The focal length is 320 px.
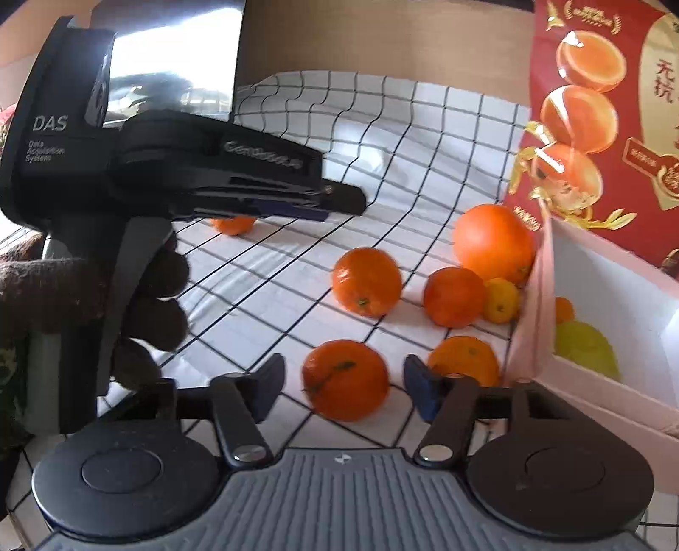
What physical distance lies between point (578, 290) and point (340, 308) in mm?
236

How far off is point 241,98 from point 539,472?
591 mm

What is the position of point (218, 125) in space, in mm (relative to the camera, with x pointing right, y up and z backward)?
(-42, 54, -90)

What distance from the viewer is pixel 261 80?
1.511 feet

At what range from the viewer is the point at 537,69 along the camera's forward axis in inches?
8.91

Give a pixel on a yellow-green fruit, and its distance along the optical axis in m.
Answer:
(590,348), 0.142 m

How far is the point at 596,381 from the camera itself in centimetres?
10.3

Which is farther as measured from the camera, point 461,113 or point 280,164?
point 461,113

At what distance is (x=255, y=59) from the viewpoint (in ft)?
1.464

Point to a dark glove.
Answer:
(157, 296)

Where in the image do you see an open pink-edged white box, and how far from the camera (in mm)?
(611, 271), 223 mm

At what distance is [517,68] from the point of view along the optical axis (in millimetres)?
281

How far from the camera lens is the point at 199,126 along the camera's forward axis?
0.086 metres

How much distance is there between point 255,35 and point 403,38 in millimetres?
278

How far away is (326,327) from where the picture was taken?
0.696 feet

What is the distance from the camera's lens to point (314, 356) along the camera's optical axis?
0.150 m

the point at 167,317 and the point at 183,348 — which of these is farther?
the point at 183,348

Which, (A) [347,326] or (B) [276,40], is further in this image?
(B) [276,40]

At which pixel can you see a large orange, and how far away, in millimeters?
[495, 241], 227 millimeters

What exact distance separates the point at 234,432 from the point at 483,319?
0.211m

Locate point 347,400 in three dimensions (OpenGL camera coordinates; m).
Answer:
(0.002, -0.053, -0.140)
